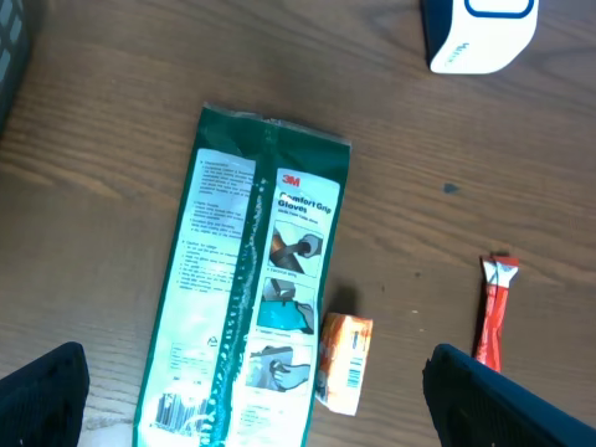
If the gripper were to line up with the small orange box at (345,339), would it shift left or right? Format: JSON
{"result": "right"}
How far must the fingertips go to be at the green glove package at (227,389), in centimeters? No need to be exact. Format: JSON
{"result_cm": 24}
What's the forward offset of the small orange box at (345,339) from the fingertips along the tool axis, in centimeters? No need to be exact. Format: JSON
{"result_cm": 18}
